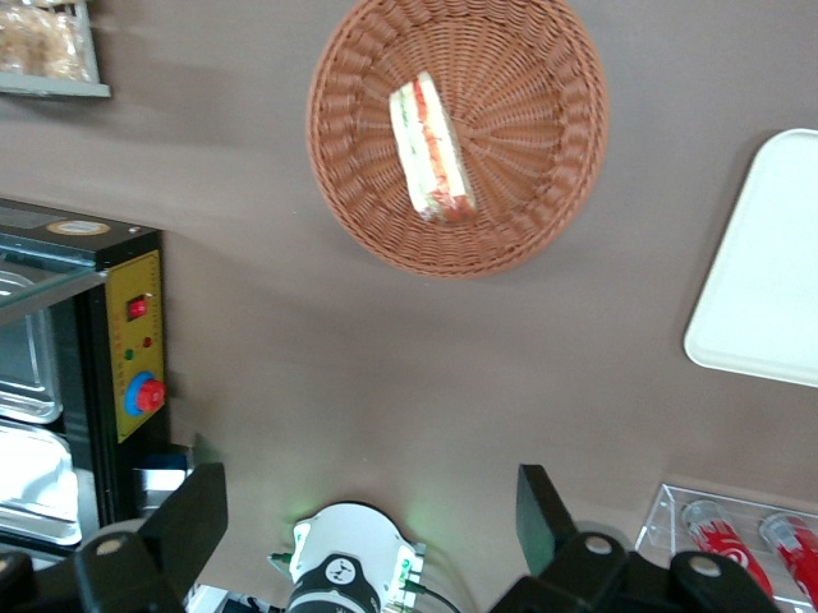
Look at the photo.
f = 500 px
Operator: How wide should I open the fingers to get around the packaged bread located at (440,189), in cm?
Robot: Looks like 5.5 cm.
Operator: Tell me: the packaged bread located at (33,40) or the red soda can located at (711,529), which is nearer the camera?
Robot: The packaged bread is nearer.
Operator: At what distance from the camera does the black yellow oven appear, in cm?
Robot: Roughly 53.7 cm.
